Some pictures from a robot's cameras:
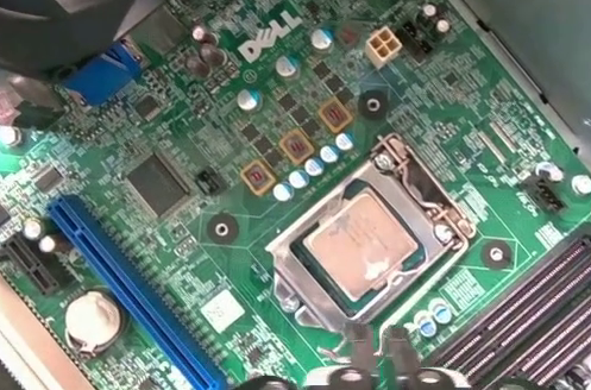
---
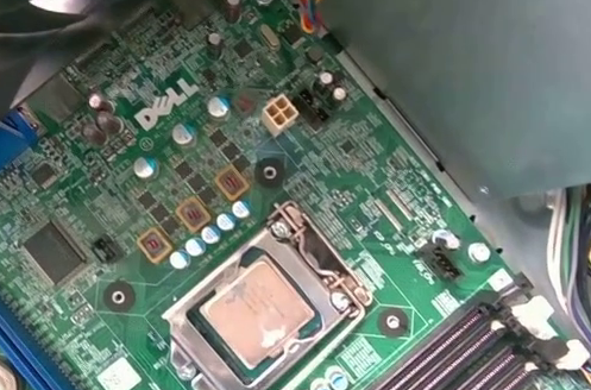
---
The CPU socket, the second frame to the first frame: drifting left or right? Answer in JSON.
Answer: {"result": "right"}
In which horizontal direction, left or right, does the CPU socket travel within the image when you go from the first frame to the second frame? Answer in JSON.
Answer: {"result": "left"}
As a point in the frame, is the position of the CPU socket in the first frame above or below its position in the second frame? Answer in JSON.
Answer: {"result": "above"}
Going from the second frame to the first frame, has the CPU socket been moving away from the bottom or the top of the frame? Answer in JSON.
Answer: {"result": "the bottom"}
